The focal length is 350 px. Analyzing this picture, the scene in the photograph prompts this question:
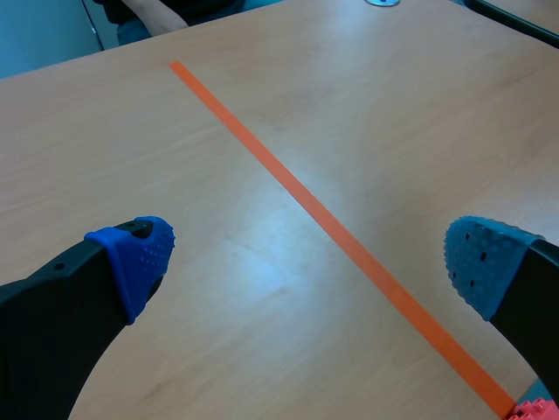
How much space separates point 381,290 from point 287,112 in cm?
27.2

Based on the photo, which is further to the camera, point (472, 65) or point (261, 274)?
point (472, 65)

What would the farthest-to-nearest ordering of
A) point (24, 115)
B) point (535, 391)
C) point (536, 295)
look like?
point (24, 115), point (535, 391), point (536, 295)

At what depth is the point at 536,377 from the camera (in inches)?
11.02

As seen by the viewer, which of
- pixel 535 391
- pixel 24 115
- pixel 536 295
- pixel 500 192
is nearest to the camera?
pixel 536 295

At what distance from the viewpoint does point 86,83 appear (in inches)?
19.31

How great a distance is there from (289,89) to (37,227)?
35.9cm

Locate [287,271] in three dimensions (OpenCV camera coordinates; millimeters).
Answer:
(5, 53, 329)

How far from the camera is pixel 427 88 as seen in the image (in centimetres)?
51.7

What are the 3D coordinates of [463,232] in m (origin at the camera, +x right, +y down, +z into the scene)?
(0.050, 0.004, 0.094)

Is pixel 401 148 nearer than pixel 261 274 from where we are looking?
No

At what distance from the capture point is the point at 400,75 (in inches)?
21.03

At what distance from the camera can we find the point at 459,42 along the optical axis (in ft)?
1.980

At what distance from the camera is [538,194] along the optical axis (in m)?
0.399

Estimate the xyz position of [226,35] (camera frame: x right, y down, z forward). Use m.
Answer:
(-0.096, -0.309, 0.582)

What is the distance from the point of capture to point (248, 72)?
522 millimetres

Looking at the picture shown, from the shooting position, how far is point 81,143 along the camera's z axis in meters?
0.420

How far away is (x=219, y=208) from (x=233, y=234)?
0.037m

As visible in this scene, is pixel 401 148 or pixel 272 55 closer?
pixel 401 148

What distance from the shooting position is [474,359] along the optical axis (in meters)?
0.287

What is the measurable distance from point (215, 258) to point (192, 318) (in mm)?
61

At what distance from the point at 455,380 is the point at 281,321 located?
0.489 ft

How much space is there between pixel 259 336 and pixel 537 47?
0.696 m
